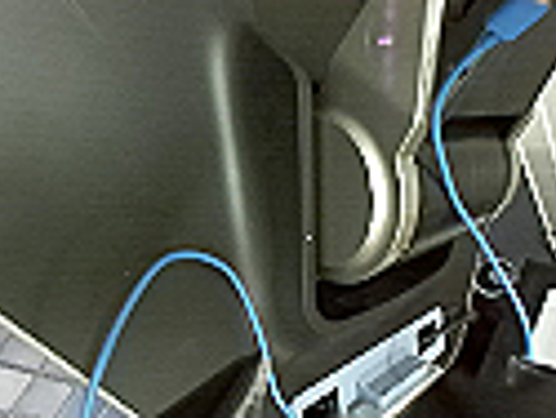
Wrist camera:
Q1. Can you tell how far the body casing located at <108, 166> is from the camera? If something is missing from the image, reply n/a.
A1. 21.8 centimetres

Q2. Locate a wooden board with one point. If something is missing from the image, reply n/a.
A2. n/a

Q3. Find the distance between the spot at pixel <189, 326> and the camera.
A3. 24.8 centimetres

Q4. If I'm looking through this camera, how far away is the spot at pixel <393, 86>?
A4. 21.9 centimetres

